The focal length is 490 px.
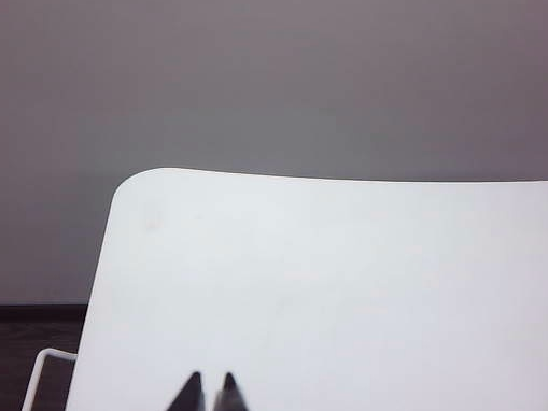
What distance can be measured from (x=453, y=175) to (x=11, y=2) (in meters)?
0.787

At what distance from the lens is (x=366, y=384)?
31.2 cm

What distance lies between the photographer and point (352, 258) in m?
0.403

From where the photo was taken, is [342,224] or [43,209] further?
[43,209]

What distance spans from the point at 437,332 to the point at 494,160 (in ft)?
2.151

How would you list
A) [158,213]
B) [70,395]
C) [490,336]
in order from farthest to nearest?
[158,213]
[490,336]
[70,395]

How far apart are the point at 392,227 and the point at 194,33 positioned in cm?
45.5

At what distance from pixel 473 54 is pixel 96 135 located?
62.8cm

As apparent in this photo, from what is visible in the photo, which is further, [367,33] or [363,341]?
[367,33]

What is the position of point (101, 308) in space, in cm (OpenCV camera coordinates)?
(-11.7, 7.0, 33.1)

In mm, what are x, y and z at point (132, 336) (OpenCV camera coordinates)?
(-91, 85, 316)

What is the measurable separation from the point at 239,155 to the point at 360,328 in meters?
0.565

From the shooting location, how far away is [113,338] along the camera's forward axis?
1.029 ft

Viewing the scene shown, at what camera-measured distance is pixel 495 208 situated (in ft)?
1.538

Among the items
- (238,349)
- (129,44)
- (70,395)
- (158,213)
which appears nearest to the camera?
(70,395)

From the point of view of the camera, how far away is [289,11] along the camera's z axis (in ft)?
2.338

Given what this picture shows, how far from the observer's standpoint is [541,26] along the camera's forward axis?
2.478ft

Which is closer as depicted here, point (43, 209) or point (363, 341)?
point (363, 341)

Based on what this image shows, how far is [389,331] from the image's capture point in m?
0.348

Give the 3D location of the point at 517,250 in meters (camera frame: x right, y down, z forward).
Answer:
(0.207, 0.038, 0.426)

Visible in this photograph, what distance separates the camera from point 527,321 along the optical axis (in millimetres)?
367

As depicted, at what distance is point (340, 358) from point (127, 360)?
13.6cm

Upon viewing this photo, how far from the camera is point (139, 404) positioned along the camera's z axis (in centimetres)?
28.3
